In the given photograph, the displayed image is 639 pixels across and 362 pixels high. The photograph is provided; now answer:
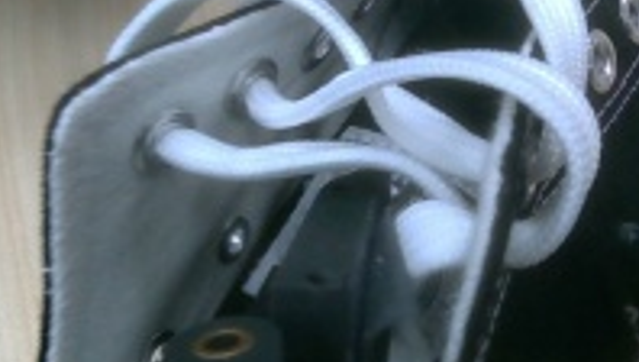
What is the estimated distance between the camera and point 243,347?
7.0 cm

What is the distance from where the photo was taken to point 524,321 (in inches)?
3.30

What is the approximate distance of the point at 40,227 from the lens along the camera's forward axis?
20.8 centimetres

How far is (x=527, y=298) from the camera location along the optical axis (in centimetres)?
8.4

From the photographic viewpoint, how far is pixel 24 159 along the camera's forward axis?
217 millimetres

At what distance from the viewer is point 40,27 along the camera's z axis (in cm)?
24.1

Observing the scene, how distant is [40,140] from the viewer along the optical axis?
218mm

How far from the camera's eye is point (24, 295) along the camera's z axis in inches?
7.72

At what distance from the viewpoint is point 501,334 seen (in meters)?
0.08
